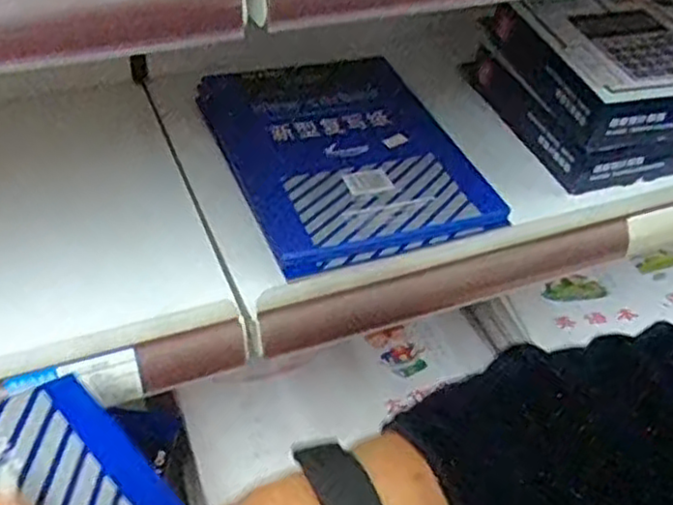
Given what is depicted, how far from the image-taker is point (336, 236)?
0.540 metres

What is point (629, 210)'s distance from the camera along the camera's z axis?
0.599 meters

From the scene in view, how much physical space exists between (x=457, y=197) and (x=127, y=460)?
0.324m

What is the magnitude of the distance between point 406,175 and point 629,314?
1.435 feet

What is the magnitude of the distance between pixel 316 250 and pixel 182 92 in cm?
26.0

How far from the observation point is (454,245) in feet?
1.838

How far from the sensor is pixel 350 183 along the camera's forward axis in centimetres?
58.0

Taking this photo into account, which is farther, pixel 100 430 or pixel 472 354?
pixel 472 354

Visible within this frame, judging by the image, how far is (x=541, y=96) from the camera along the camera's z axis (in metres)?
0.626

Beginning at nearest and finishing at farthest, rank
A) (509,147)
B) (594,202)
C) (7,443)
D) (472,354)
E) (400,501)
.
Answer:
1. (400,501)
2. (7,443)
3. (594,202)
4. (509,147)
5. (472,354)

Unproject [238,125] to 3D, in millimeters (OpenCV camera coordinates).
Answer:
(-88, -114, 650)

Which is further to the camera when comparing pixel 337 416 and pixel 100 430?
pixel 337 416

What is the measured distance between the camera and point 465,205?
56.3 cm

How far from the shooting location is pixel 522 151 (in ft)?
2.164

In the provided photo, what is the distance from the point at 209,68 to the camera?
678mm

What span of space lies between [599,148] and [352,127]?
206mm

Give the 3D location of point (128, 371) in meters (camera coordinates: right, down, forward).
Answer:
(-0.135, 0.077, 0.466)

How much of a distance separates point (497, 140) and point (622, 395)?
402 mm

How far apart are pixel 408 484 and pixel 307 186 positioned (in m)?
0.337

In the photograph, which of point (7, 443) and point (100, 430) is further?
point (100, 430)

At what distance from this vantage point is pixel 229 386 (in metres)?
0.699

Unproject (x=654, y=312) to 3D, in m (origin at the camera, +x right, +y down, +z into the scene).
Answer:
(0.394, 0.075, 0.909)

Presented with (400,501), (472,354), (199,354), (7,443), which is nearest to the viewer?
(400,501)
